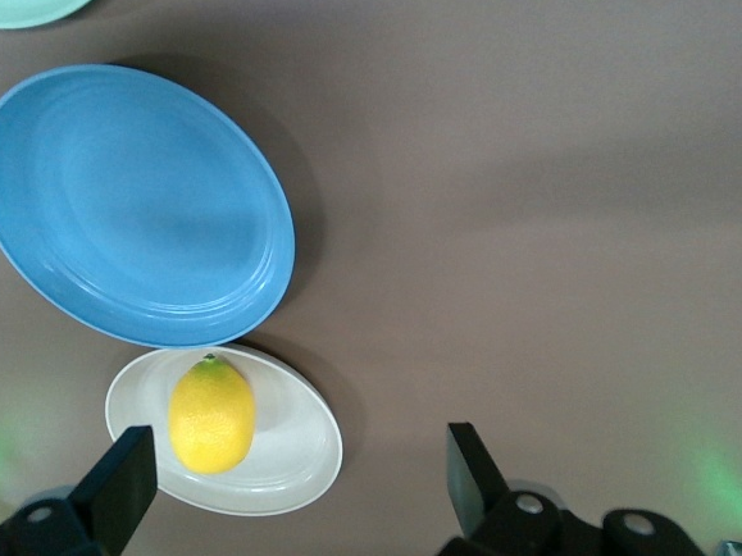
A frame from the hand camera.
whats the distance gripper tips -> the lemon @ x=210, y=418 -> Approximately 21.3 centimeters.
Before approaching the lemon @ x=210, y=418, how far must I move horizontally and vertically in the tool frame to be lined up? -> Left: 7.6 centimeters and down: 8.1 centimeters.
